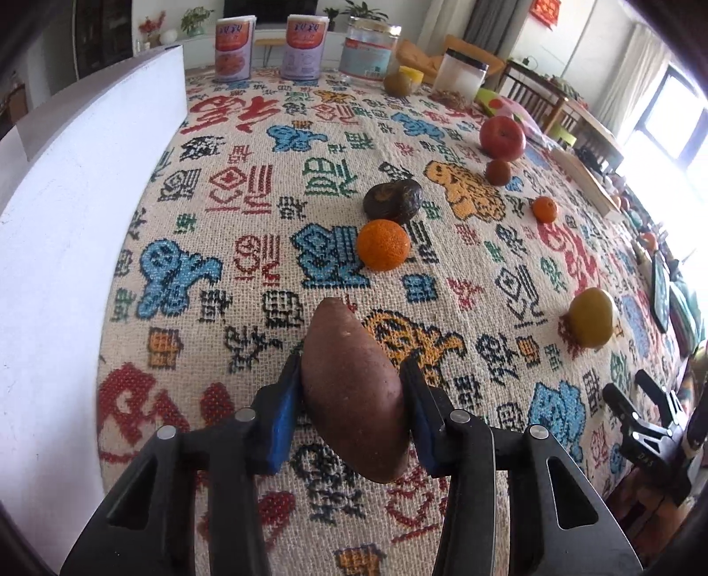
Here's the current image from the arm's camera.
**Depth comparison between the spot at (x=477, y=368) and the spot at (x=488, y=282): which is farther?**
spot at (x=488, y=282)

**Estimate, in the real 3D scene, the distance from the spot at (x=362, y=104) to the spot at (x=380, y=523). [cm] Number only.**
43.1

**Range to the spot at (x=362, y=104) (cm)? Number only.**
31.5

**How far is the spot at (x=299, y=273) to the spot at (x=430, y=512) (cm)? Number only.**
15.3

